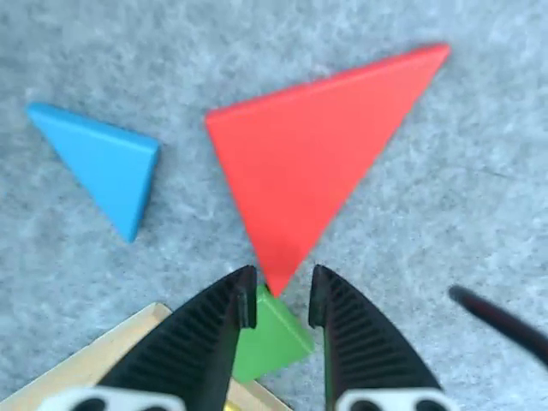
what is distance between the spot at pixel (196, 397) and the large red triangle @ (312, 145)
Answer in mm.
69
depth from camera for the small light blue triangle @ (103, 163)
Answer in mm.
108
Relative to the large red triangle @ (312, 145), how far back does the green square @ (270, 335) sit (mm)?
34
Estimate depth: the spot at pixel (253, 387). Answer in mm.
162
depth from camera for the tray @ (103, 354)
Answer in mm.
144
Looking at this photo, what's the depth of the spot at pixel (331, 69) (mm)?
108
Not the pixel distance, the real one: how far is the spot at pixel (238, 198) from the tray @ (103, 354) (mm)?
83
